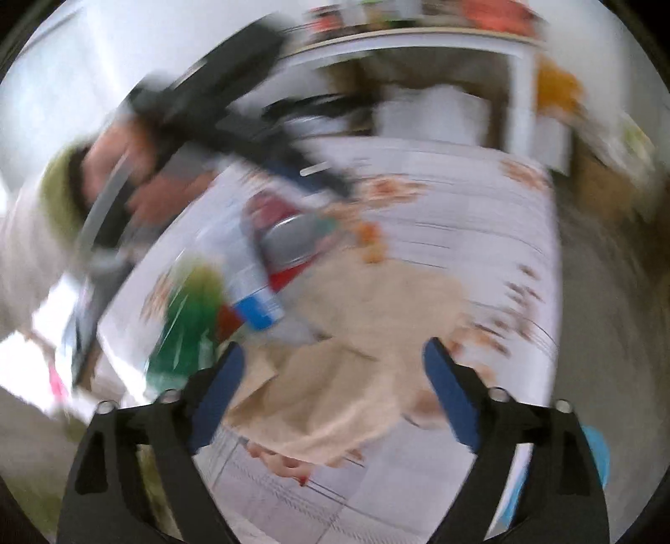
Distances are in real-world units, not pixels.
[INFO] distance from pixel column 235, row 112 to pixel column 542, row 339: 11.2 inches
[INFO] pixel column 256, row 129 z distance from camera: 4.9 inches
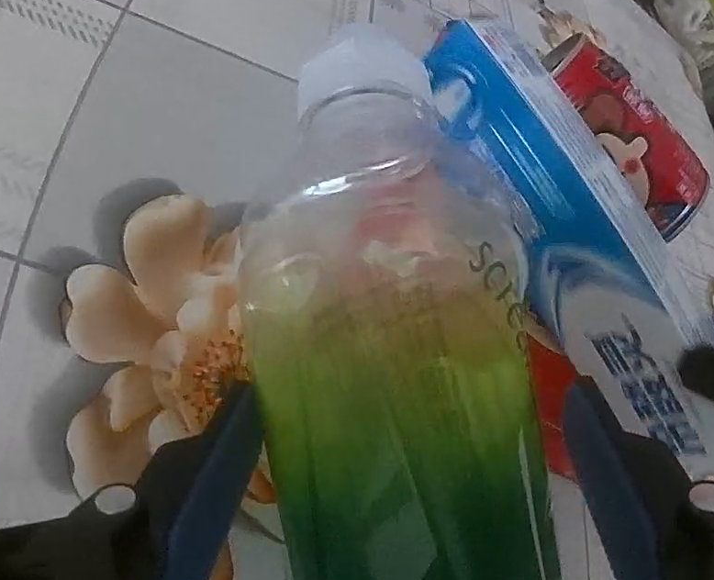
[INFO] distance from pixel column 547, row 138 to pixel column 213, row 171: 4.3 inches
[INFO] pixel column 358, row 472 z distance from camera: 3.8 inches
